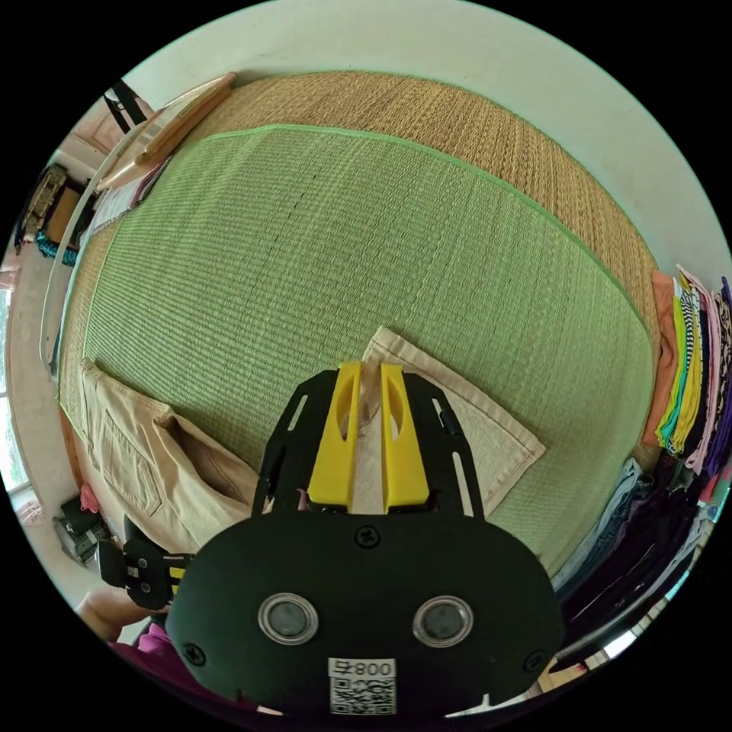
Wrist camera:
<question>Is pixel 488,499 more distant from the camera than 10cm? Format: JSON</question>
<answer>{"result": true}</answer>
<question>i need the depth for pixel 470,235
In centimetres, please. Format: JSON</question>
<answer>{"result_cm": 20.7}</answer>
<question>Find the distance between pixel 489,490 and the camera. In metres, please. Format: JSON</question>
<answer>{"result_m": 0.223}</answer>
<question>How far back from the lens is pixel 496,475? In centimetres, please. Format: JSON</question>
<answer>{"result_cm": 22.1}</answer>
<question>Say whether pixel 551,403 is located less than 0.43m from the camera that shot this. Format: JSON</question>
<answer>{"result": true}</answer>
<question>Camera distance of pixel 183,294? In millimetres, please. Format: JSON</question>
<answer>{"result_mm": 215}</answer>
